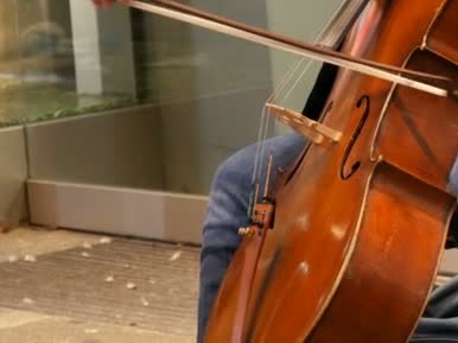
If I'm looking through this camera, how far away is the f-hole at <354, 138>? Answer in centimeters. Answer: About 235.5 cm.
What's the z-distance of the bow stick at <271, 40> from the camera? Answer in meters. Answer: About 2.361 m.
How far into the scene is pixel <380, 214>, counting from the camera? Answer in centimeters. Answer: About 218.4 cm.
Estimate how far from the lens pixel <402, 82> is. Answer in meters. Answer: About 2.312 m.
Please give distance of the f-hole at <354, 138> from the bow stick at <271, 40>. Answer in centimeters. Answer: About 19.1 cm.
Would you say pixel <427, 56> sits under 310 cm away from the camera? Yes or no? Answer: Yes.
